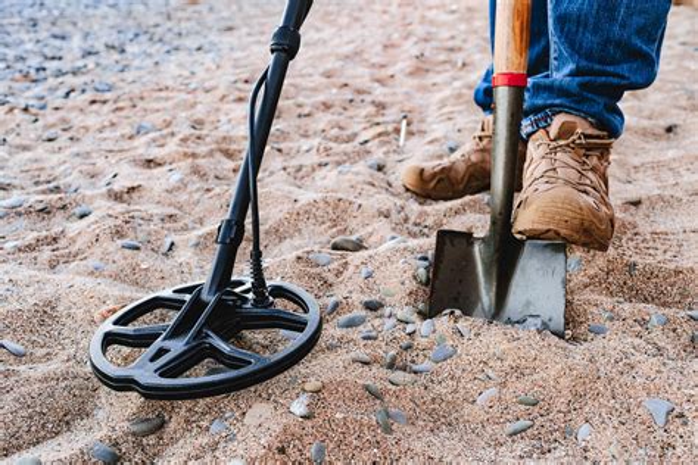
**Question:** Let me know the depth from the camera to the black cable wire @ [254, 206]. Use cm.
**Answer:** About 123.9 cm.

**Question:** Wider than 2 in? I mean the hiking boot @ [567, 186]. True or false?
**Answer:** True.

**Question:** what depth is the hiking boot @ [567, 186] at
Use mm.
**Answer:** I'd say 1451 mm.

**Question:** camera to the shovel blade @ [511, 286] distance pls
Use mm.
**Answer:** 1348 mm from the camera.

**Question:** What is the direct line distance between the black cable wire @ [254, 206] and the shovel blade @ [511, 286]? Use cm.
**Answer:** Around 35.9 cm.

